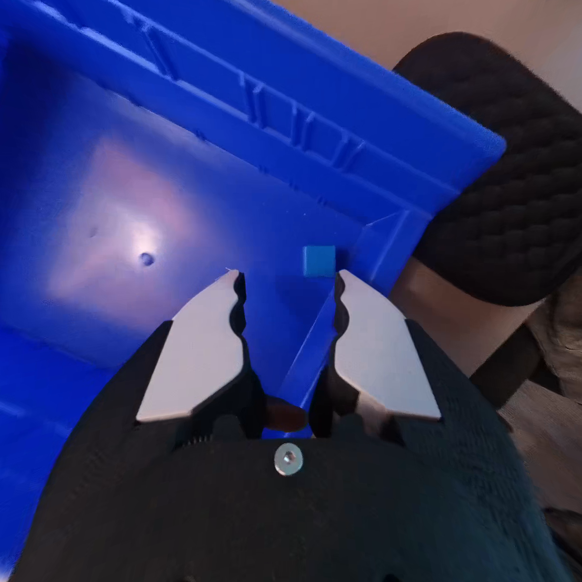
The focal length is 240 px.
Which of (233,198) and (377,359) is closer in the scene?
(377,359)

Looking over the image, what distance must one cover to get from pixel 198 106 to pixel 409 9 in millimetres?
157

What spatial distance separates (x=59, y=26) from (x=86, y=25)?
2.3cm

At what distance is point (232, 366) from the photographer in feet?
0.241

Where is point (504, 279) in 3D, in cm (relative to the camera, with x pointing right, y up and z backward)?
(14.5, 0.8, -16.6)

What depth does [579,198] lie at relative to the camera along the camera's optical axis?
0.524ft

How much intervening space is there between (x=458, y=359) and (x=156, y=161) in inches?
10.55

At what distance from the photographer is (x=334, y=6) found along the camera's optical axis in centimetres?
15.9

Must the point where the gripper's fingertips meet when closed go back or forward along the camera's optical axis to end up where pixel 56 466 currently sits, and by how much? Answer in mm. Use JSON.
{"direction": "back", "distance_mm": 91}

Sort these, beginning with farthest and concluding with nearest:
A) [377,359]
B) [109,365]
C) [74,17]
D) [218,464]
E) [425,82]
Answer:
1. [109,365]
2. [425,82]
3. [74,17]
4. [377,359]
5. [218,464]

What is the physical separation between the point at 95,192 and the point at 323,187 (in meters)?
0.156

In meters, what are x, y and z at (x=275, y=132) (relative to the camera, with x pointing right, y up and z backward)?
(-0.008, 0.078, -0.120)

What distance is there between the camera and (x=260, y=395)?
0.170 metres

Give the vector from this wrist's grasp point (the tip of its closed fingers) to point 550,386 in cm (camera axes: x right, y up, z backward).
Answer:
(33.9, -13.4, -17.5)

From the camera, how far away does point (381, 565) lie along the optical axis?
37mm

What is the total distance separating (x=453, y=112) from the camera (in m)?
0.075

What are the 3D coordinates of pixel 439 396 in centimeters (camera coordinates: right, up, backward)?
(3.9, -2.8, -6.5)

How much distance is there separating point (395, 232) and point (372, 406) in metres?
0.098

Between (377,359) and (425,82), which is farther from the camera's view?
(425,82)

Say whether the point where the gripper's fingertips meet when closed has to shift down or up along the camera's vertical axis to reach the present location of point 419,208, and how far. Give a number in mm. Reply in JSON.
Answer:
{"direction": "up", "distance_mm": 32}

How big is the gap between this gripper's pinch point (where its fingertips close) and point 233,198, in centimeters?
7.3

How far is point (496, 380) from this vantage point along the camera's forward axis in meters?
0.259

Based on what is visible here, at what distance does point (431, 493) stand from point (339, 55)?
0.110 metres

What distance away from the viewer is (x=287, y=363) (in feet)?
0.619

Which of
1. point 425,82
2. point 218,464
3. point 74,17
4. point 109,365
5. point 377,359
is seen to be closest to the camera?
point 218,464

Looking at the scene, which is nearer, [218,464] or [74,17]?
[218,464]

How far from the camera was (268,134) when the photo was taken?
0.123 m
